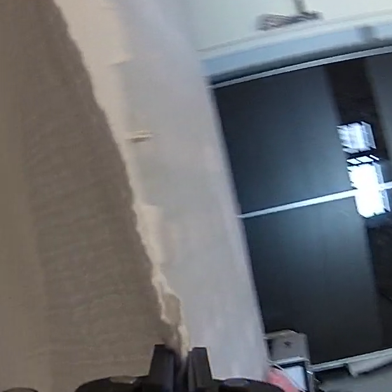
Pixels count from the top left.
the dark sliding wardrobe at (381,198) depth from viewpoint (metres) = 2.55
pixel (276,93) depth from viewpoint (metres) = 2.67
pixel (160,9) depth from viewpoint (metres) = 1.05
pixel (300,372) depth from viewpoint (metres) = 1.79
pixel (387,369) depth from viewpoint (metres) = 2.52
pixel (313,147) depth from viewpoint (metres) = 2.62
